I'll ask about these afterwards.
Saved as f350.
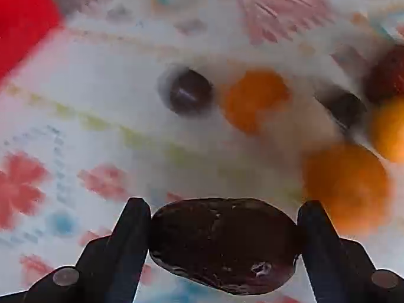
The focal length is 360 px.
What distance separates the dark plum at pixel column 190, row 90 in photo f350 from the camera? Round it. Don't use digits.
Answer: Nineteen centimetres.
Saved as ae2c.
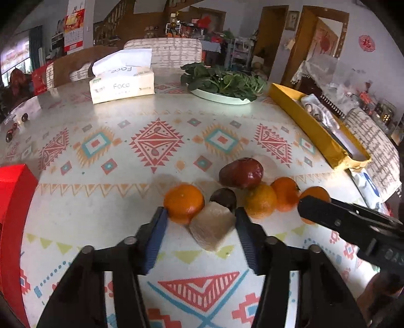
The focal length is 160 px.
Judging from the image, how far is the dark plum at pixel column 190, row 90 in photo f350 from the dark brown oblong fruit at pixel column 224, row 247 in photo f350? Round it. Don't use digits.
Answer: Eleven centimetres.
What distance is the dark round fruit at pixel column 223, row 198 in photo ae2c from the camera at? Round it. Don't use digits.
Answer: Thirteen centimetres.
